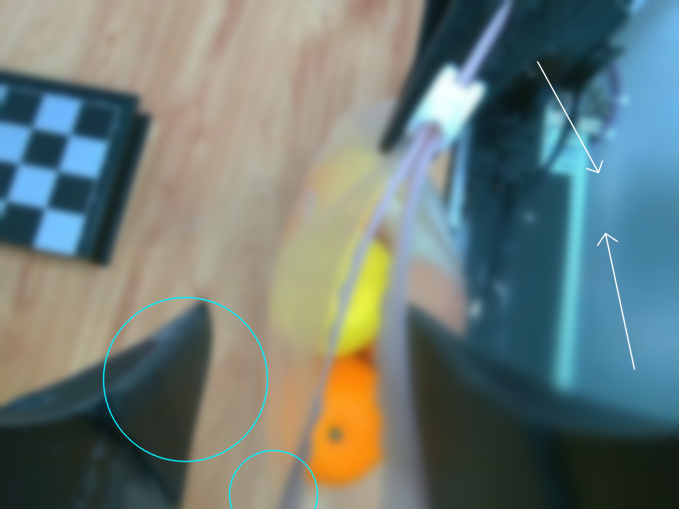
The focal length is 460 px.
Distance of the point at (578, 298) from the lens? About 440 millimeters
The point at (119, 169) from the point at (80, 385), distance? About 370 millimeters
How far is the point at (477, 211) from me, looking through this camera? About 453 millimeters
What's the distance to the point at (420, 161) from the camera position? About 123 millimeters
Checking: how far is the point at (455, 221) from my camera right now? About 448 millimeters
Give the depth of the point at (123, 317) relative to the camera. About 402 millimeters
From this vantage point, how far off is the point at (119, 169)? About 401 millimeters
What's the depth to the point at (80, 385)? About 79 millimeters
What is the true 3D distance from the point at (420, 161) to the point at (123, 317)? About 362 millimeters
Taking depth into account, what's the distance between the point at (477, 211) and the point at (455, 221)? About 25 millimeters
